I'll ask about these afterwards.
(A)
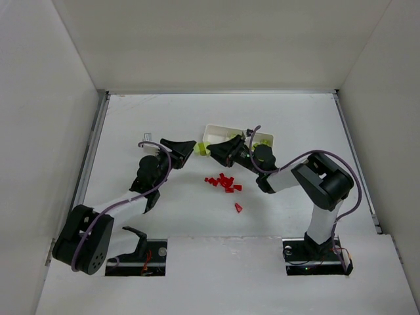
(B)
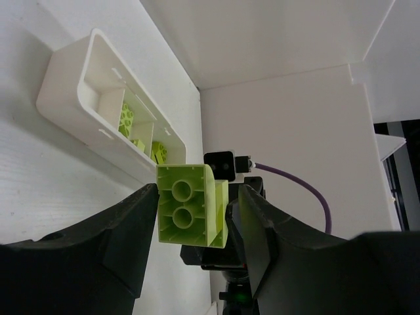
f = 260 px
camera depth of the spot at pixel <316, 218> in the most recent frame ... 77.0 centimetres.
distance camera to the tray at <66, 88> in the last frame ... 23.3 centimetres.
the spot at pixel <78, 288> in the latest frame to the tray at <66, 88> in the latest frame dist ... 22.2 centimetres.
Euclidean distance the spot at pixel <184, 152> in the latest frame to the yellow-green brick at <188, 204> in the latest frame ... 35.3 centimetres.
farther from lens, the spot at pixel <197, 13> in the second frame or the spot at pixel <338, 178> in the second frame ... The spot at pixel <338, 178> in the second frame.
